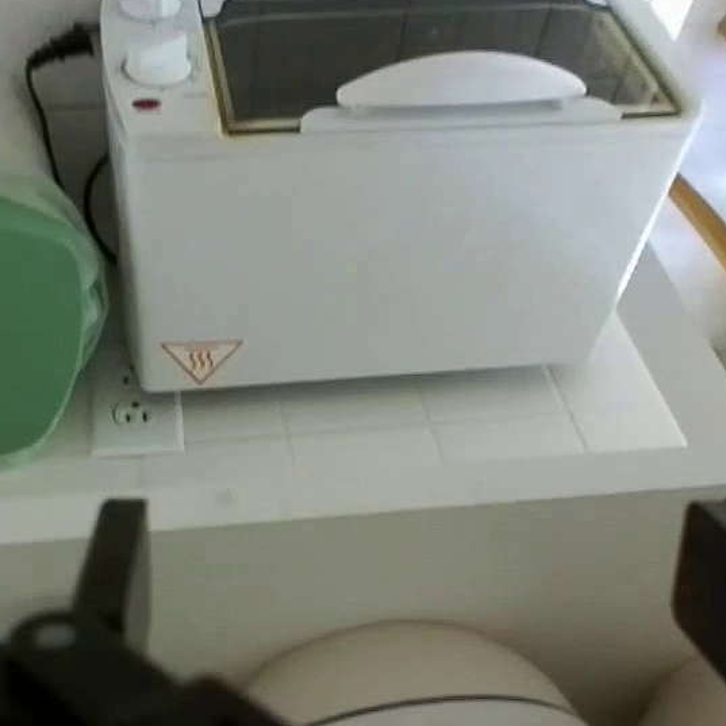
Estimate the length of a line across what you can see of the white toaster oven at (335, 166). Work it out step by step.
True span ≈ 34.3 cm
Opposite edges: (116, 182), (688, 141)
Span in pixels = √((688 - 116)² + (182 - 141)²) = 573 px
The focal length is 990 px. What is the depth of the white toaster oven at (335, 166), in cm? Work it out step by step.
Distance from the camera = focal length · true span / span in pixels = 990 · 34.3 / 573 = 59.3 cm
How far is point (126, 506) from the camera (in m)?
0.152
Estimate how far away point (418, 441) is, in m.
0.732
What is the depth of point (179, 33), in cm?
58.7
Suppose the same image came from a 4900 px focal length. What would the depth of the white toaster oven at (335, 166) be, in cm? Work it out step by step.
Distance from the camera = focal length · true span / span in pixels = 4900 · 34.3 / 573 = 293.3 cm
